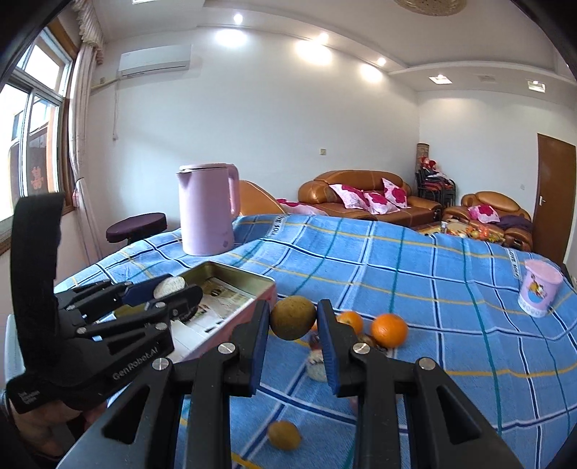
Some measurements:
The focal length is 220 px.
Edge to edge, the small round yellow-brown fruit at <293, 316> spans 2 cm.
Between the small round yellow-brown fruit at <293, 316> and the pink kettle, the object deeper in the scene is the pink kettle.
